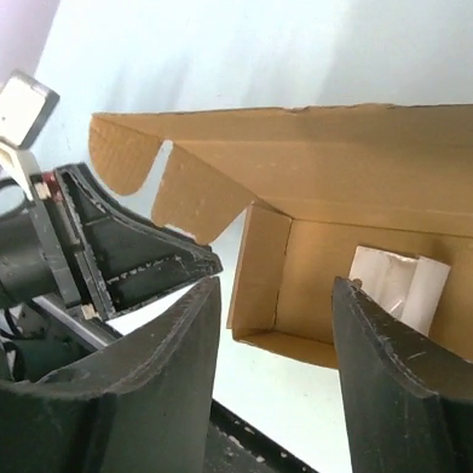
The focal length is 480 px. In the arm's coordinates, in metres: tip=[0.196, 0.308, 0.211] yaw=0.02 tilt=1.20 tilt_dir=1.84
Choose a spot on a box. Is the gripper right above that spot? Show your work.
Box: at (328, 180)
Spot straight below the gripper: (425, 308)
Offset right in the image ≈ -0.025 m
Offset up in the image ≈ 0.066 m
Image right, in the arm's axes = (cos(yaw), sin(yaw)) = (cos(0.02), sin(0.02)) = (1.000, 0.020)
Image up, in the arm's axes = (-sin(yaw), cos(yaw)) = (-0.020, 1.000)
Move = offset right · image right + offset up · image up = -0.025 · (1.000, 0.020) + 0.066 · (-0.020, 1.000) = (-0.026, 0.066) m
New position = tip + move = (0.196, 0.308) + (-0.026, 0.066) = (0.170, 0.374) m
Distance to move = √((-0.026)² + 0.066²) = 0.071 m
Lined up (within 0.02 m)? 0.071 ≥ 0.02, so no
